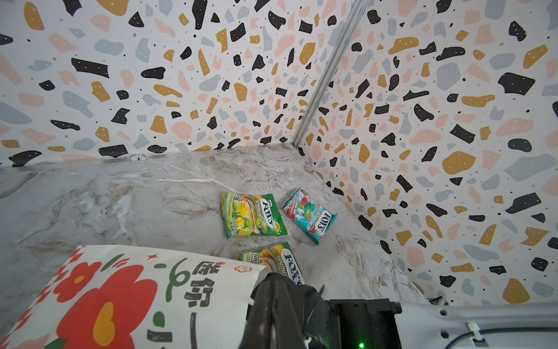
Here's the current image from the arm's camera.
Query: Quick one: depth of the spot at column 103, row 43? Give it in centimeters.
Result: It's about 37.1 centimeters away.
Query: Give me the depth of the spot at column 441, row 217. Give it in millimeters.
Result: The depth is 570 millimeters.
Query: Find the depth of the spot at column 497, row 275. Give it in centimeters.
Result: I'd estimate 50.2 centimeters.
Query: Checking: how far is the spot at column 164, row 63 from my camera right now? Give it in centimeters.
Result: Depth: 44.6 centimeters.
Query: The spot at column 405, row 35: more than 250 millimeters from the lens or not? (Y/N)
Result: Y
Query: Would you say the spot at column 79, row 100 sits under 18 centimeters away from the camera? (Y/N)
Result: N
